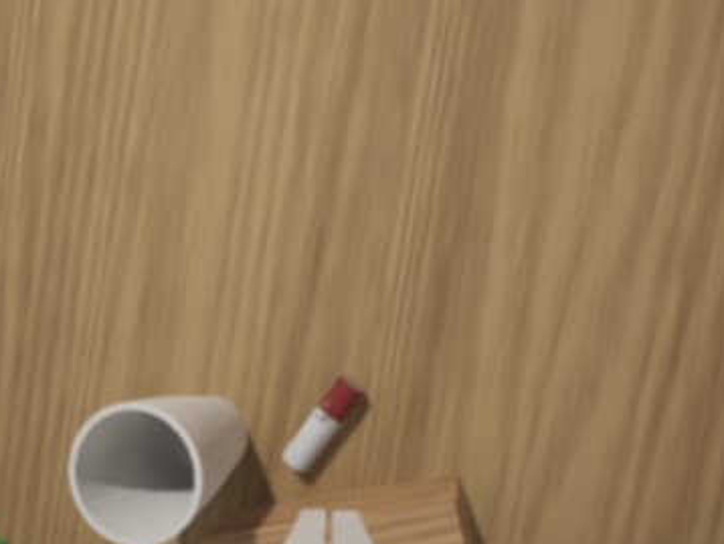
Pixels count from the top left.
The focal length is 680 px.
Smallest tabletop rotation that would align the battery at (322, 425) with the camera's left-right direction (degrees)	54
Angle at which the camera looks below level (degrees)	80
